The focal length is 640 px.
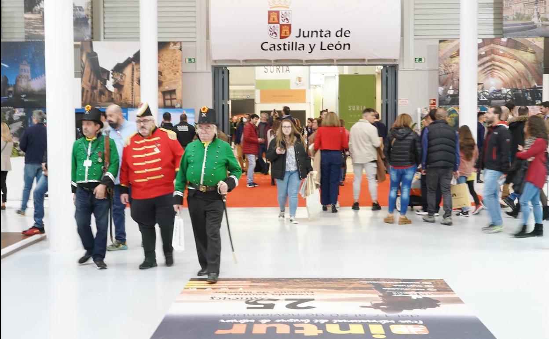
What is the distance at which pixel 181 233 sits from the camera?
18.2ft

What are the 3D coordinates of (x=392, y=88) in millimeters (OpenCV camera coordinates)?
(2947, -2032, 16000)

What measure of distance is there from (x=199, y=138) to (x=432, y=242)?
127 inches

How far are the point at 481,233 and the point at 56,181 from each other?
5035 millimetres

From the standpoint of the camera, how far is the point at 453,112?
15.4 metres

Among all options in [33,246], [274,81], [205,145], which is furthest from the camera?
[274,81]

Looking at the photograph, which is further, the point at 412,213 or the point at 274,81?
the point at 274,81

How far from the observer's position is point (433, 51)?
52.2 ft

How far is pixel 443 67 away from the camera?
1547 centimetres

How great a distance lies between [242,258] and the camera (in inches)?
252

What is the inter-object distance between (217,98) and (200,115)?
10934 millimetres

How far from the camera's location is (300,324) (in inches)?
161

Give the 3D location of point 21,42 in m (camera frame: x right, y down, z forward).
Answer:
(-6.25, -3.13, 15.81)

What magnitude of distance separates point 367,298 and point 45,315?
7.52ft

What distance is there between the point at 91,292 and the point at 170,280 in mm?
682

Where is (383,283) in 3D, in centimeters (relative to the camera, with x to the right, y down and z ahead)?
(90, 94, 526)

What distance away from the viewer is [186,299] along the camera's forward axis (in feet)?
15.7

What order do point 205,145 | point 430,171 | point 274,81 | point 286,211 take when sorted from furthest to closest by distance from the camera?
point 274,81, point 286,211, point 430,171, point 205,145

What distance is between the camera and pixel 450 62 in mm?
15391

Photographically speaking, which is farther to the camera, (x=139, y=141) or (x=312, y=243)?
(x=312, y=243)

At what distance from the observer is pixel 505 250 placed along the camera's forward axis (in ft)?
22.2

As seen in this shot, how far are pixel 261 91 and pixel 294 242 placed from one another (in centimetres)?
1587

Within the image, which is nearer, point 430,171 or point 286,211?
point 430,171
